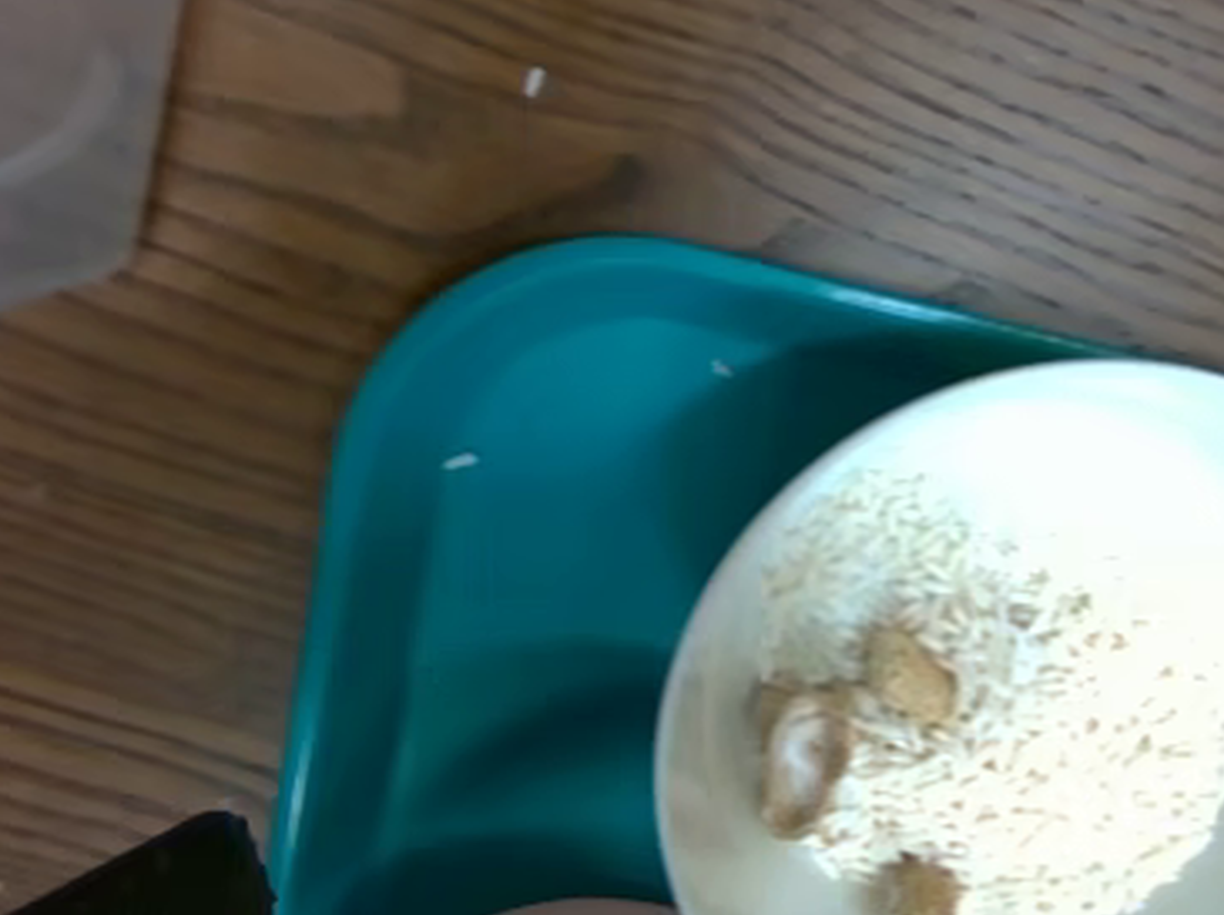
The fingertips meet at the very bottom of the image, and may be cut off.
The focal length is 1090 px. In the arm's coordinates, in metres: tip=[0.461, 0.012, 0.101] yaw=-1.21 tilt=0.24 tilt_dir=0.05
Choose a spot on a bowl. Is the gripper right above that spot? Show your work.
Bowl: pixel (1158, 457)
Going straight down, the gripper lands at: (722, 602)
Gap right in the image: about 0.074 m
Gap up in the image: about 0.019 m
Image right, in the arm's axes = (cos(yaw), sin(yaw)) = (cos(-1.21), sin(-1.21)) = (0.353, -0.936)
Image up, in the arm's axes = (-sin(yaw), cos(yaw)) = (0.936, 0.353)
Move = gap right * image right + gap up * image up = 0.074 * (0.353, -0.936) + 0.019 * (0.936, 0.353) = (0.044, -0.063) m
New position = tip + move = (0.461, 0.012) + (0.044, -0.063) = (0.505, -0.051) m
Distance to move = sqrt(0.044^2 + (-0.063)^2) = 0.077 m
Lined up (within 0.02 m)? 0.077 >= 0.02, so no
